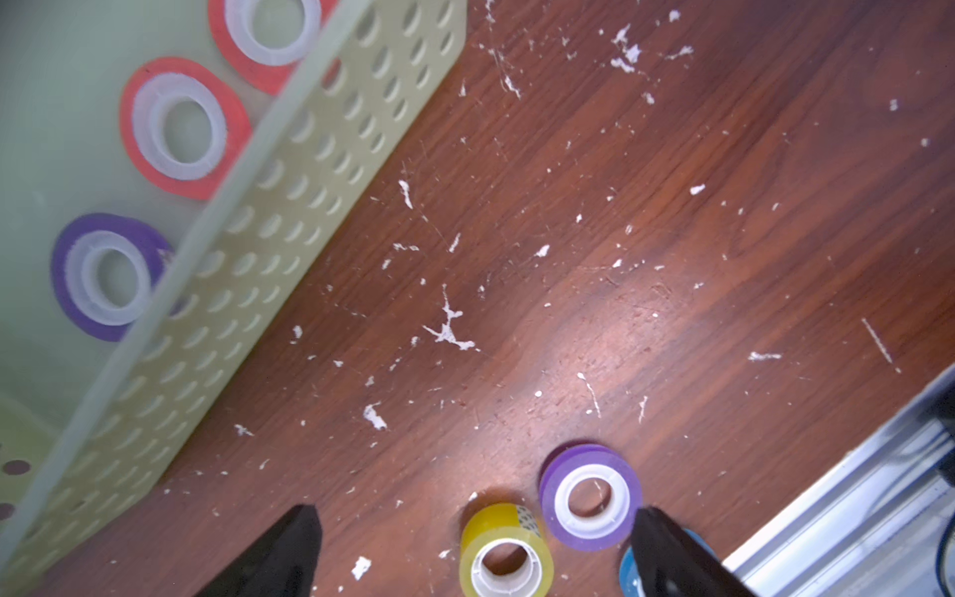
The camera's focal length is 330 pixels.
Input: From the tips of the fingers, how far forward along the approach axis is the purple tape roll at (588, 461)?
Output: 63 mm
Input: Before grasping the purple tape roll at (588, 461), should you move the gripper right?
Output: yep
